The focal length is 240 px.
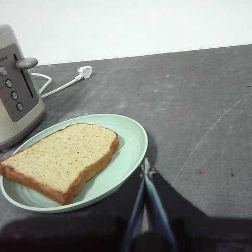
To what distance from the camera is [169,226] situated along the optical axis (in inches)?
2.92

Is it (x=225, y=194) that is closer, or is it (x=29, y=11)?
(x=225, y=194)

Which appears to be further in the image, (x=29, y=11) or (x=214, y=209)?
(x=29, y=11)

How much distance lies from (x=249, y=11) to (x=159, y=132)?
0.484 meters

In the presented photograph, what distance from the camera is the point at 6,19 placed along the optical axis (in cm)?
80.2

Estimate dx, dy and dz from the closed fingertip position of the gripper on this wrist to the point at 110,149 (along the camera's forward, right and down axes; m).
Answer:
(0.203, -0.032, 0.008)

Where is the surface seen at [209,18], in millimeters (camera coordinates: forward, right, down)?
(650, 235, -302)

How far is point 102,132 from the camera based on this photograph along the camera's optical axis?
0.371 metres

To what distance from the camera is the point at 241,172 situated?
0.892ft

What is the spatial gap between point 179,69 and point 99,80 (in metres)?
0.211

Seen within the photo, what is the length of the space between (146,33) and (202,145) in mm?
499

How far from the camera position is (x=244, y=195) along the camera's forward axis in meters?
0.245

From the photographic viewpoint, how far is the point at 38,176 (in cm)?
29.5

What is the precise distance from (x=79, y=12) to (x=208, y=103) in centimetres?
52.0

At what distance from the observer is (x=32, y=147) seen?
346 mm

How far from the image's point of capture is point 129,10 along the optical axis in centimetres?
69.3

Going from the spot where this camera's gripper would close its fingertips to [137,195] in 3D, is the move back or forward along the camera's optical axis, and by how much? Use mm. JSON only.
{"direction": "back", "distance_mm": 37}

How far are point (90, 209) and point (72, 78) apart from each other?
48.8 cm

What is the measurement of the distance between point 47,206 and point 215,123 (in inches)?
10.41

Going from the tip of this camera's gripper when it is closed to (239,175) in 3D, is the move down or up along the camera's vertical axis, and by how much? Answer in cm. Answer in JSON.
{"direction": "down", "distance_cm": 3.3}

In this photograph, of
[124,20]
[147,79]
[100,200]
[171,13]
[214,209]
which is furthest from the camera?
[124,20]

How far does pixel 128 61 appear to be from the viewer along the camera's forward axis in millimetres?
729

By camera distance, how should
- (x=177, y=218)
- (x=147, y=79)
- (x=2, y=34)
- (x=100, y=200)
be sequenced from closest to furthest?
1. (x=177, y=218)
2. (x=100, y=200)
3. (x=2, y=34)
4. (x=147, y=79)

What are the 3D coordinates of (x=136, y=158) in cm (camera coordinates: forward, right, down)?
(32.7, 1.4, 4.5)

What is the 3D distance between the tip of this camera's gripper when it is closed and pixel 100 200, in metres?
0.173

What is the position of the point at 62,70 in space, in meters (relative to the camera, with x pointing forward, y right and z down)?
(0.773, -0.201, -0.176)

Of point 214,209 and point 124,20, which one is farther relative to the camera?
point 124,20
